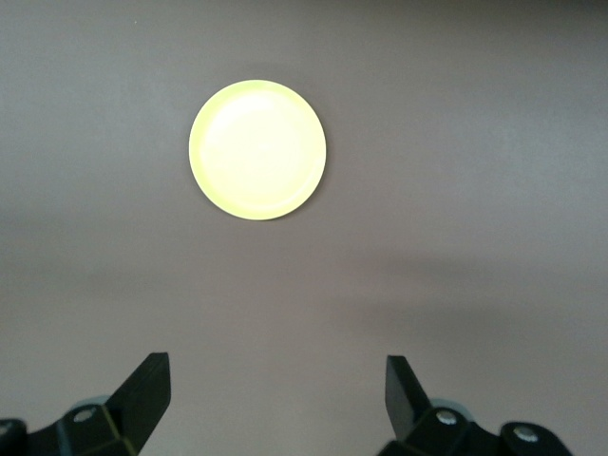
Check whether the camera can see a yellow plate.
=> Yes.
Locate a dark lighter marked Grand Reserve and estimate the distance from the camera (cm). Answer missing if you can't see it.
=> missing
